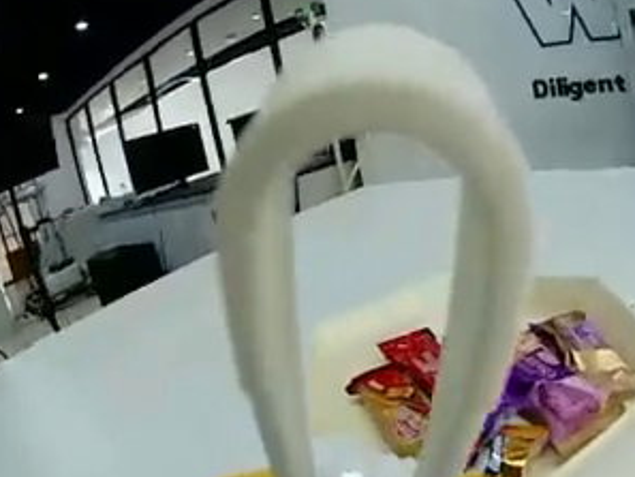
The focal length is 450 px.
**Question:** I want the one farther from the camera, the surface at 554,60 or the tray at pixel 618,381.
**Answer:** The surface at 554,60

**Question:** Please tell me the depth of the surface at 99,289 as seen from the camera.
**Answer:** 2.41 metres

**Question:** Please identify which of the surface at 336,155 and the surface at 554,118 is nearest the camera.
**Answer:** The surface at 554,118

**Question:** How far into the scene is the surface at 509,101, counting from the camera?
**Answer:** 2.25 metres

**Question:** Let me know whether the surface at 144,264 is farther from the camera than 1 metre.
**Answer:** Yes

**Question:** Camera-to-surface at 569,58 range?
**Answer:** 1.98 metres

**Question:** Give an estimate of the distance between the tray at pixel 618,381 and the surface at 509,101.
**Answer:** 2.41 metres

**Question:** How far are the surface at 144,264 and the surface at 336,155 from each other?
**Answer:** 1.25 metres

